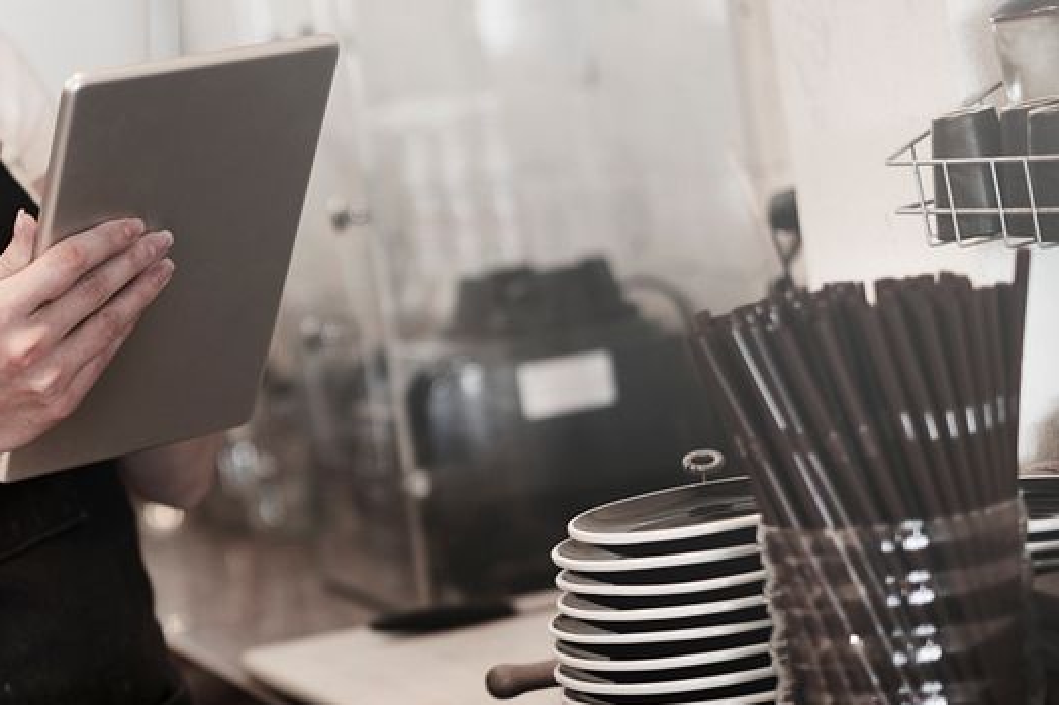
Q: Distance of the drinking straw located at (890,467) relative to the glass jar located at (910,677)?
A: 9 centimetres.
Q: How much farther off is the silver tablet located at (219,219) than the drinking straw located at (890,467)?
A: 32 centimetres.
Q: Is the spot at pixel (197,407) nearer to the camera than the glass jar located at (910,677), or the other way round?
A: The glass jar located at (910,677).
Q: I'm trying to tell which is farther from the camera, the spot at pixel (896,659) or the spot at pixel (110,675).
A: The spot at pixel (110,675).
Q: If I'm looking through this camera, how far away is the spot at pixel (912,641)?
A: 135 centimetres.
